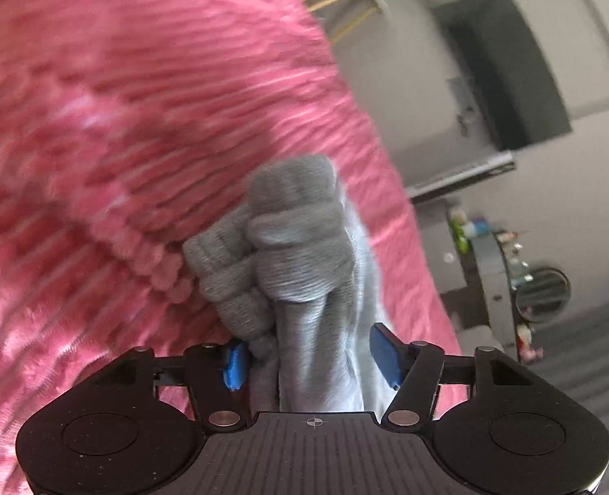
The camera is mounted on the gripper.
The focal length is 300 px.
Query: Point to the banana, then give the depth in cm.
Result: banana not visible
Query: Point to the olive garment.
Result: can't see any olive garment
Query: Is it more than 20cm from the camera to the bedspread seen at column 109, row 130?
Result: no
Query: Can you see the grey fabric?
Result: yes
Query: I'd like the distance from the camera to the point at column 431, row 309.
Result: 51.9cm
